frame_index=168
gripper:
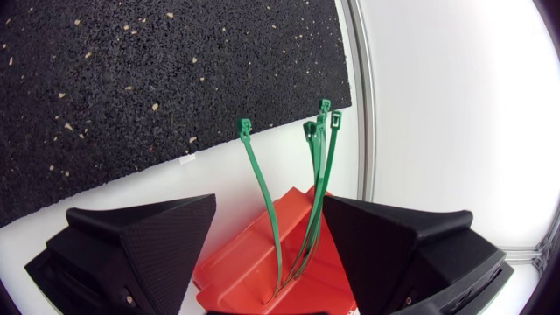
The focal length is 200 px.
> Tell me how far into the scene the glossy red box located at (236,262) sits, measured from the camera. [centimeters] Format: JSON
{"answer_cm": 11.9}
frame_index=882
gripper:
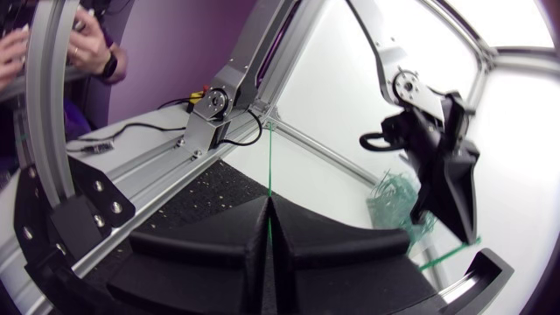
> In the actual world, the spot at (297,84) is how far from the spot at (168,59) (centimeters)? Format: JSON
{"answer_cm": 117.9}
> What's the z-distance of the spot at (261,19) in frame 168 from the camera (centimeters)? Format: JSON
{"answer_cm": 17.5}
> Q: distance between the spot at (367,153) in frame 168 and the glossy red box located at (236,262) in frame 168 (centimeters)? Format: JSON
{"answer_cm": 42.3}
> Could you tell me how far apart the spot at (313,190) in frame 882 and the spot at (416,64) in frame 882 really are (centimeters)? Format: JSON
{"answer_cm": 60.0}
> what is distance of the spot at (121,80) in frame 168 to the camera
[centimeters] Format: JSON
{"answer_cm": 9.5}
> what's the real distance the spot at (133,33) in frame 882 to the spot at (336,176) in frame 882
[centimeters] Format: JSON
{"answer_cm": 135.2}
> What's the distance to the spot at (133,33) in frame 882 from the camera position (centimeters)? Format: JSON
{"answer_cm": 85.4}
